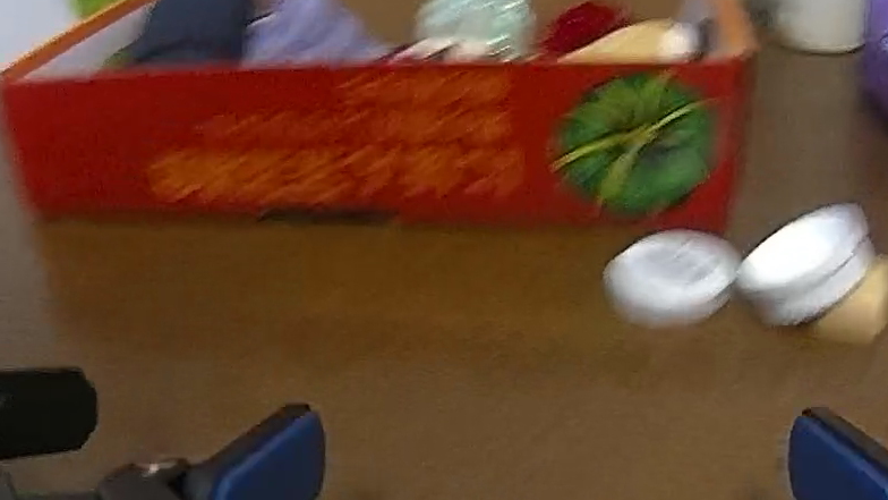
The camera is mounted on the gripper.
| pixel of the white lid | (666, 277) |
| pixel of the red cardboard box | (377, 161) |
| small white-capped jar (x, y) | (808, 269) |
